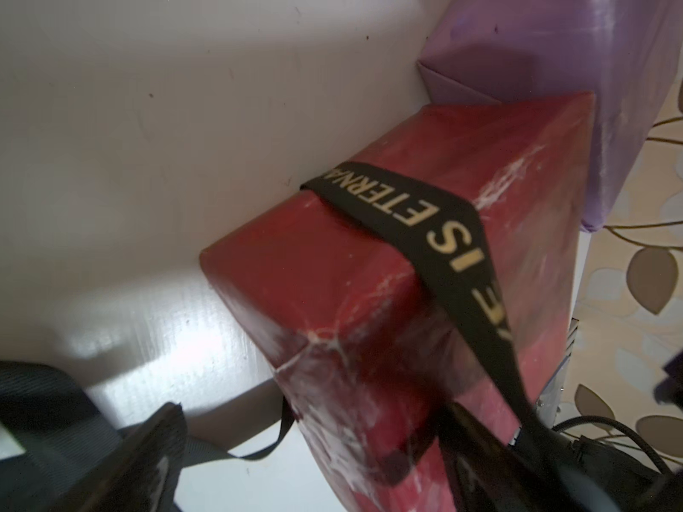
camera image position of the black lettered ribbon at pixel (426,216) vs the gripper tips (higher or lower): Higher.
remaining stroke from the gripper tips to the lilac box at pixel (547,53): 7.1 centimeters.
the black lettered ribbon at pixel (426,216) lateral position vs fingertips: 3.2 centimeters right.
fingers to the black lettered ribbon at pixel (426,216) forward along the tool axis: 1.4 centimeters.
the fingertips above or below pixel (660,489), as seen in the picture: Above.
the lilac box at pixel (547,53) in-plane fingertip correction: 9.2 centimeters right and 10.4 centimeters up.
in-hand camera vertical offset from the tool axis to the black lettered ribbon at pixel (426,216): 6.1 centimeters up.
